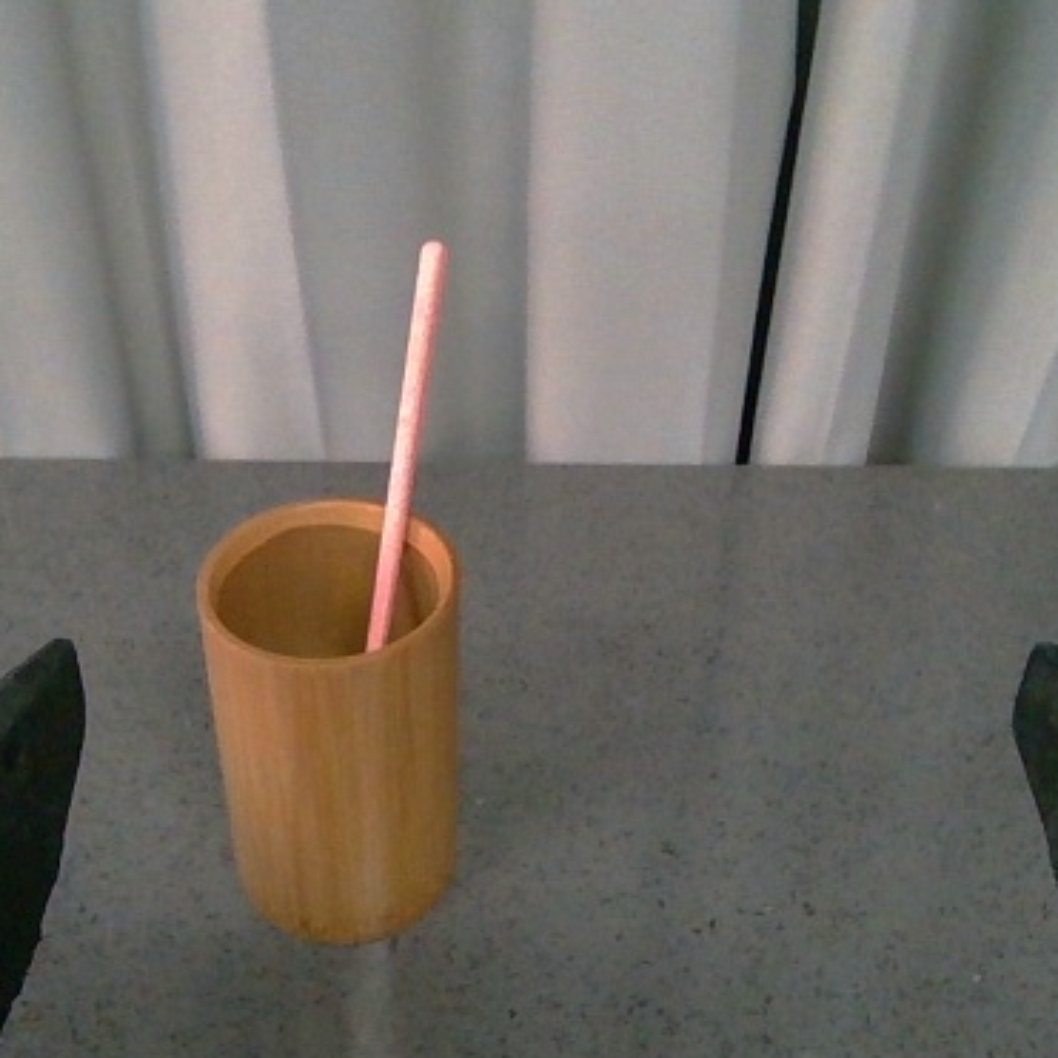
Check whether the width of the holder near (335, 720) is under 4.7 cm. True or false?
false
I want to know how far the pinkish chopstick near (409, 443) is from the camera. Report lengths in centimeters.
36.9 cm.
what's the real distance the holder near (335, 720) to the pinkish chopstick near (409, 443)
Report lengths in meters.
Roughly 0.092 m.
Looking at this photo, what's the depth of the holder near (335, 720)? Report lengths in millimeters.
It's roughly 327 mm from the lens.
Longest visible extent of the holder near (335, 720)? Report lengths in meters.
It's about 0.145 m long.
